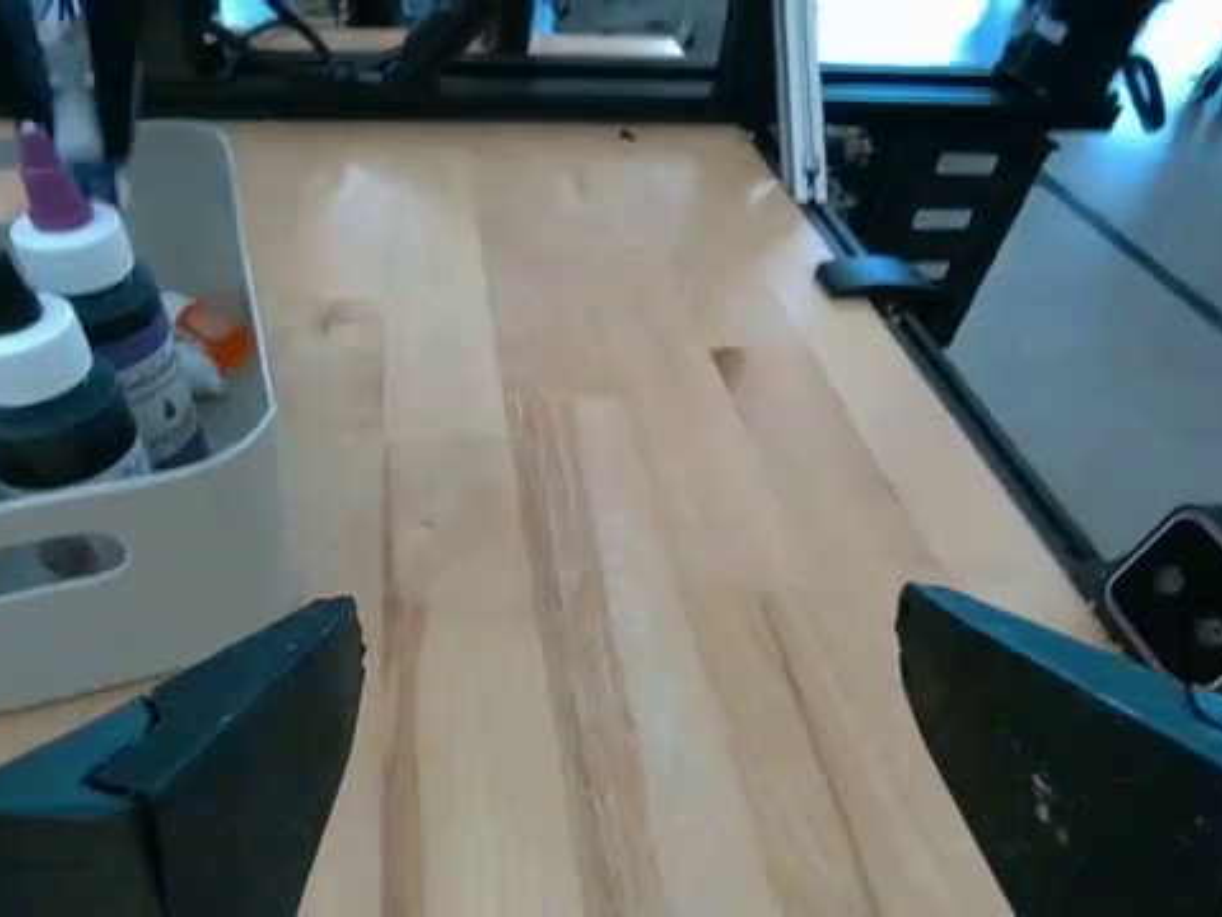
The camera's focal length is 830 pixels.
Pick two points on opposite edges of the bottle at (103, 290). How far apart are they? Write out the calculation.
Physical size ≈ 9.9 cm
Opposite edges: (20, 167), (205, 439)
Size in the image = √((205 − 20)² + (439 − 167)²) = 329 px
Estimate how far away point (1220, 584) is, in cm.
22.7
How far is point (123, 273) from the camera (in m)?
0.226
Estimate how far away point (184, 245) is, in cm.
32.9
